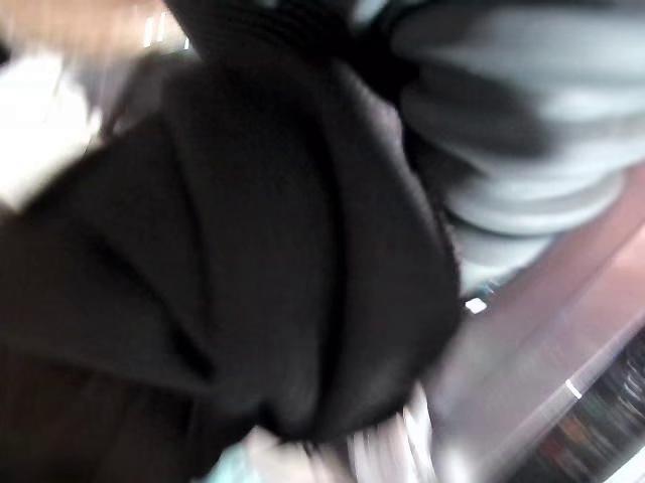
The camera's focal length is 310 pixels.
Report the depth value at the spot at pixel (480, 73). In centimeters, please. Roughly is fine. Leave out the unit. 6
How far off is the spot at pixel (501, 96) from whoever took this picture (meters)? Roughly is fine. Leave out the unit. 0.06
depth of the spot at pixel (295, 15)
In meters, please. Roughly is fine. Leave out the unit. 0.06
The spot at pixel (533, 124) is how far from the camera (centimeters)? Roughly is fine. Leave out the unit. 6
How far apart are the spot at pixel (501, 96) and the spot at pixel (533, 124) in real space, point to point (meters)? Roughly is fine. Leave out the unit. 0.01
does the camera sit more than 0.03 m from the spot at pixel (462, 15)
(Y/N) Y
